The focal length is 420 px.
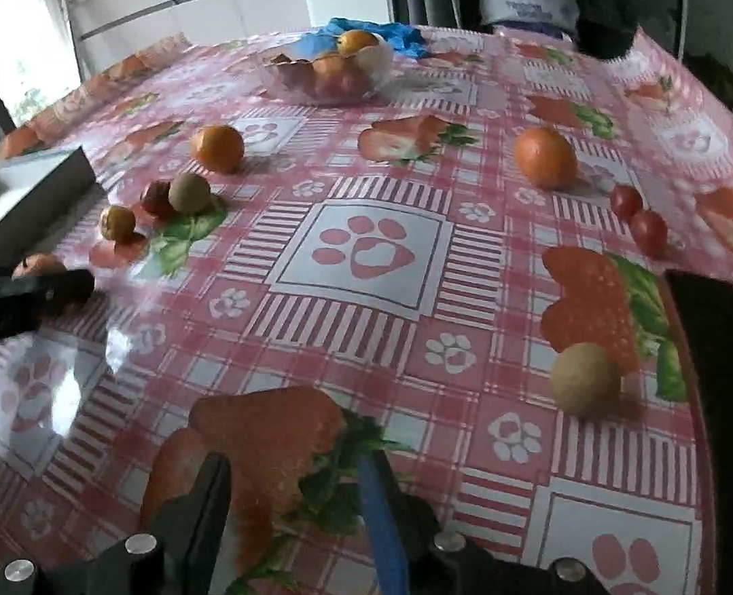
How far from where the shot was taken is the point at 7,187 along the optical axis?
325mm

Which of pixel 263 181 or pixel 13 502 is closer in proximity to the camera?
pixel 13 502

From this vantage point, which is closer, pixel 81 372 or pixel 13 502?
pixel 13 502

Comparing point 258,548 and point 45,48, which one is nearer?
point 258,548

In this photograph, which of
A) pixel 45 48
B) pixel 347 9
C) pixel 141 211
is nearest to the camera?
pixel 141 211

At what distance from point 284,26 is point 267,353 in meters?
1.509

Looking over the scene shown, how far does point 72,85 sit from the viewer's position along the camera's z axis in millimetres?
1390

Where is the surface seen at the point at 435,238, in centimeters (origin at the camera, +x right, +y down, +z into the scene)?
(3.4, -2.9, 19.9)

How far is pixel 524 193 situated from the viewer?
226 mm

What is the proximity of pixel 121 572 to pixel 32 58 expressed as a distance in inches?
90.98

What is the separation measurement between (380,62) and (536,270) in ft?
0.763

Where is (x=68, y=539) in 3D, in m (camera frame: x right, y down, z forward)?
(-0.104, 0.084, 0.101)

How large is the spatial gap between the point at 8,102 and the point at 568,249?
7.256 feet

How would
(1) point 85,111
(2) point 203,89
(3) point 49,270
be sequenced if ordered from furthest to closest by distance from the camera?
(1) point 85,111
(2) point 203,89
(3) point 49,270

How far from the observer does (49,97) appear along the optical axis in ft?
4.793

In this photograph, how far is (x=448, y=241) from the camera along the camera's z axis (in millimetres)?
197

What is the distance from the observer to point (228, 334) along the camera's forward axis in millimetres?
164

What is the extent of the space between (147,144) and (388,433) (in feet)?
1.113

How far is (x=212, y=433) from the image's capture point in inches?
5.21

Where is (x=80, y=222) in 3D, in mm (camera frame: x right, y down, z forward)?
(-200, -62, 246)

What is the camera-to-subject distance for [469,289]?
175mm

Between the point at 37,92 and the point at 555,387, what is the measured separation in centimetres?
236.0

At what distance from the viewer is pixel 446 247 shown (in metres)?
0.194
